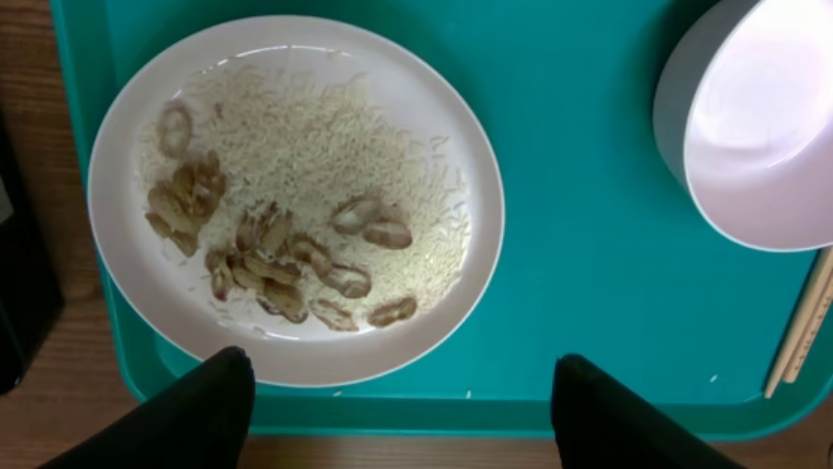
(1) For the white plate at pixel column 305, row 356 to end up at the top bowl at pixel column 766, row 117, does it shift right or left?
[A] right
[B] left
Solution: [A]
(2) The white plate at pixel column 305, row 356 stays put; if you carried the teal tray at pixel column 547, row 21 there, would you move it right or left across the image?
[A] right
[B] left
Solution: [B]
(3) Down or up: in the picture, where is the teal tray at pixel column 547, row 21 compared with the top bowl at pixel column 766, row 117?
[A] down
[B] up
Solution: [B]
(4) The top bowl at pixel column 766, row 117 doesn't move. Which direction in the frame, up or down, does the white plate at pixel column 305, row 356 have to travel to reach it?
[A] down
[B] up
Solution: [B]
